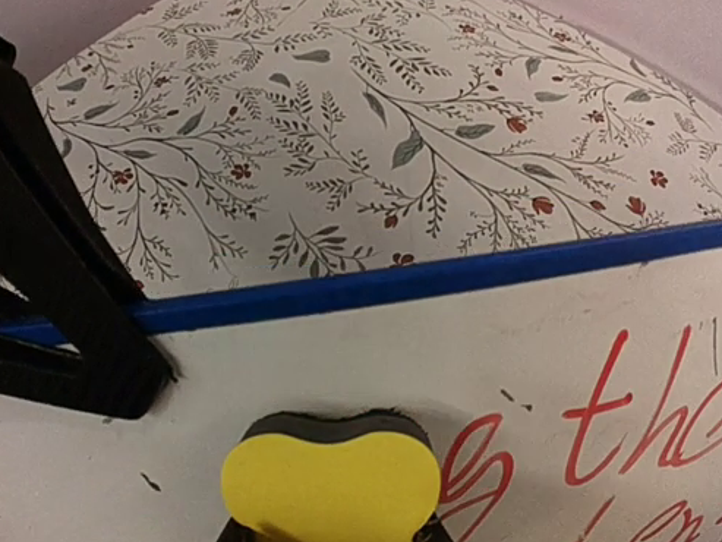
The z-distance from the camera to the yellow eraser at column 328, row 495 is 8 cm.
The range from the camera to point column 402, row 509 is 8 cm.
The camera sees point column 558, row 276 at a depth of 9 cm.
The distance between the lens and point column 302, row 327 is 9 cm.
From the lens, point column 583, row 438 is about 10 cm away.
